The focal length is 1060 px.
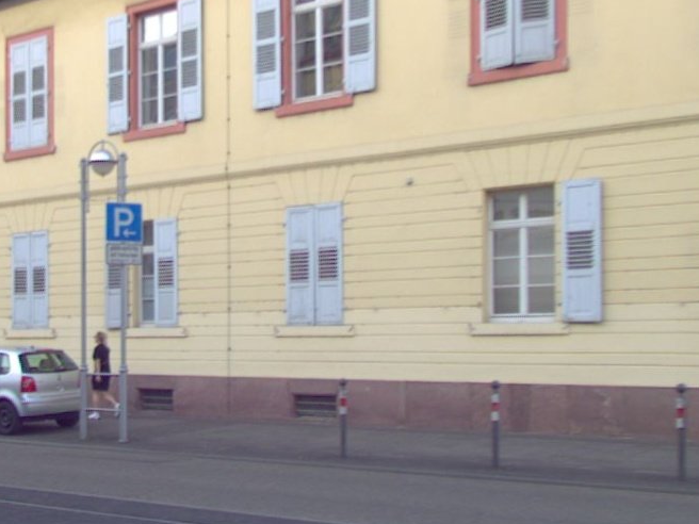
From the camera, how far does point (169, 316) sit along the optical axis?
1994cm

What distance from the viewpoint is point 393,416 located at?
690 inches

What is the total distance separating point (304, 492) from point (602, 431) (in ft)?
21.1

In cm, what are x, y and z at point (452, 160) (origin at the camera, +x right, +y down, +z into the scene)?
(153, -153, 1731)

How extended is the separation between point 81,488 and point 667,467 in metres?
6.68

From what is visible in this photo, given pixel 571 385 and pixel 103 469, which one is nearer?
pixel 103 469

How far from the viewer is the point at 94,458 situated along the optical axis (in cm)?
1393

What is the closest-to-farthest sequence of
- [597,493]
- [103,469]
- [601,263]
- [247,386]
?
[597,493]
[103,469]
[601,263]
[247,386]

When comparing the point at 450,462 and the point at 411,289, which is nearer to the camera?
the point at 450,462

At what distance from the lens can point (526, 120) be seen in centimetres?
1674

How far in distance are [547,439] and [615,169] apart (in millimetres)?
3845

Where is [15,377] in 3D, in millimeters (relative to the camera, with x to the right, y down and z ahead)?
(-5416, 1822, 16634)

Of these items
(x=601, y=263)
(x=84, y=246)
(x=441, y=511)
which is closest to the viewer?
(x=441, y=511)

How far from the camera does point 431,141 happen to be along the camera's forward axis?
17425 mm

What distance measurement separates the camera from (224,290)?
19315 millimetres

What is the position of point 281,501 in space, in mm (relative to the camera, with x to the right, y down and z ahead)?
(-652, 2221, 10096)

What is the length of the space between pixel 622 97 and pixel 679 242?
2.15 meters

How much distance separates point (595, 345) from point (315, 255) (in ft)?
15.8

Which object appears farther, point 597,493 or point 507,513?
point 597,493

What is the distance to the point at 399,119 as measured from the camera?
1781 cm

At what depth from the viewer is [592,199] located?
16.2 meters

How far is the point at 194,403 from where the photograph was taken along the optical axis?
19468 millimetres

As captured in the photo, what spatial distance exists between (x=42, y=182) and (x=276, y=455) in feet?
33.2
